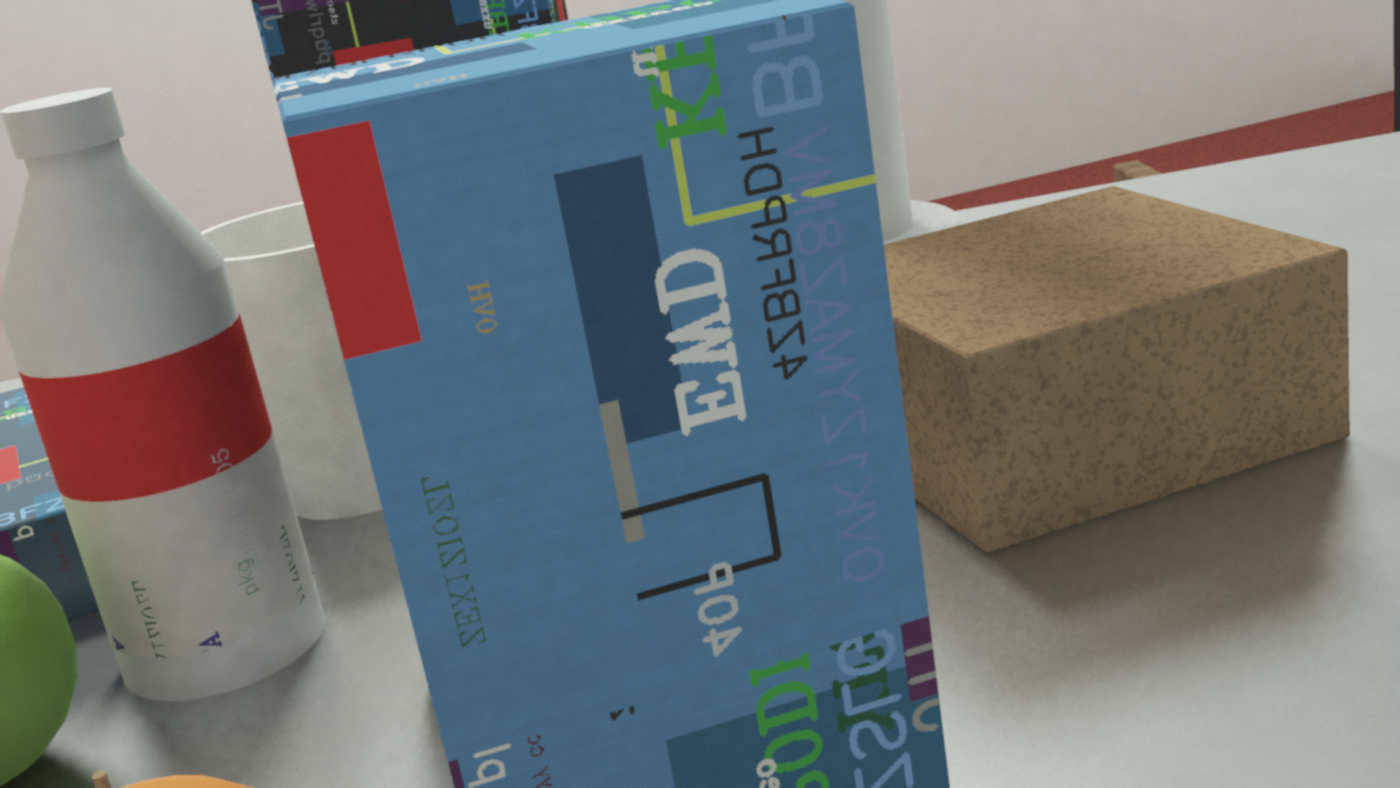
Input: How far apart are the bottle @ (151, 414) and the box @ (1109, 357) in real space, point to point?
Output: about 0.279 meters
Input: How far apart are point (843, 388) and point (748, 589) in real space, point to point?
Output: about 0.044 meters
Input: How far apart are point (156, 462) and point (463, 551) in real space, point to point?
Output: about 0.186 meters
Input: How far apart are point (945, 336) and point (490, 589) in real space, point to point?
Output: about 0.212 meters
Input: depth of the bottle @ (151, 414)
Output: about 0.423 meters
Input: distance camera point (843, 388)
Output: about 0.291 meters
